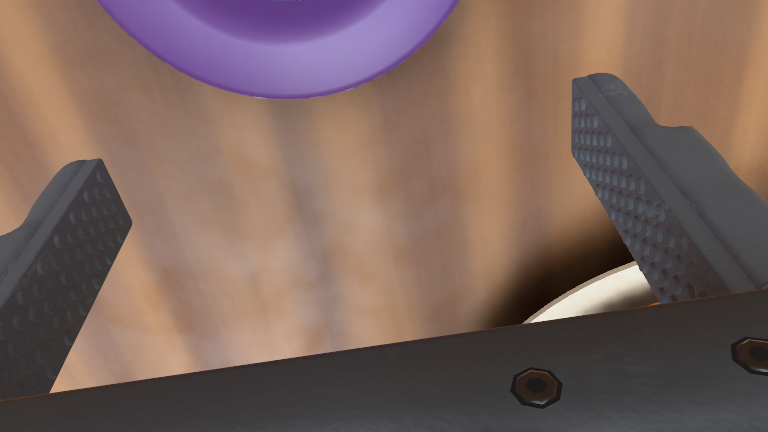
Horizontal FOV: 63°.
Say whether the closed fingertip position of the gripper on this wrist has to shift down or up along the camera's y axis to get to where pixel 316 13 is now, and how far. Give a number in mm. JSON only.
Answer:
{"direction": "up", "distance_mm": 37}

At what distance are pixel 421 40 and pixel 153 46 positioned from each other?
2.64 inches

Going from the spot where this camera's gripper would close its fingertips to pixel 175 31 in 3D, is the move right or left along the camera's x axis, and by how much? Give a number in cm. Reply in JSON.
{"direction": "left", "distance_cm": 4.1}

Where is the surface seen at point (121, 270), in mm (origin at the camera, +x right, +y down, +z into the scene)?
(-91, 19, 218)

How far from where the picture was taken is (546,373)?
0.060m

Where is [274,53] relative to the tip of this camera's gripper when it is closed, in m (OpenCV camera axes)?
(-0.017, -0.027, 0.009)

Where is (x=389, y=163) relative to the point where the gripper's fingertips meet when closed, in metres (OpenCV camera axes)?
(0.012, -0.002, 0.047)

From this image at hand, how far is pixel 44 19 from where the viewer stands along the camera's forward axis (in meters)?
0.169

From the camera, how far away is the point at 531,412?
0.057 metres

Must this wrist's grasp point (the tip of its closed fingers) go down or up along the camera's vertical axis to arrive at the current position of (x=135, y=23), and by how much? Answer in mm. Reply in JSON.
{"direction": "up", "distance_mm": 32}

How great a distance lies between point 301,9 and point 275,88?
0.071 feet

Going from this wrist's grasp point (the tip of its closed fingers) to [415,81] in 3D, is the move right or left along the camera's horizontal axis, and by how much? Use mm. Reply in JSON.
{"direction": "right", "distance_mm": 20}

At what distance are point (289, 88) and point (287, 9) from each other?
0.020 m

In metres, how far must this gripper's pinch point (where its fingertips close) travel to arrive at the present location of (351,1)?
0.041

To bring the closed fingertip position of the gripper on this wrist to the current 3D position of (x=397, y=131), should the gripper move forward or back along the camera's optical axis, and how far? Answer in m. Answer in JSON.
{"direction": "forward", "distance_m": 0.041}

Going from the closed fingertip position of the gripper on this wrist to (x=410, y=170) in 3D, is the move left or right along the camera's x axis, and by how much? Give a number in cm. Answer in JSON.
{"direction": "right", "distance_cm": 1.9}

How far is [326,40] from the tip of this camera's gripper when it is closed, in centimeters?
3.1

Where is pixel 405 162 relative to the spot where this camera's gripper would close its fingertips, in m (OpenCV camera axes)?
(0.017, -0.002, 0.047)

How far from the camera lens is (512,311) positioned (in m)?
0.237

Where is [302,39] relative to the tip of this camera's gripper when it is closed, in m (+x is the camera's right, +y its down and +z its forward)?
(-0.010, -0.030, 0.009)
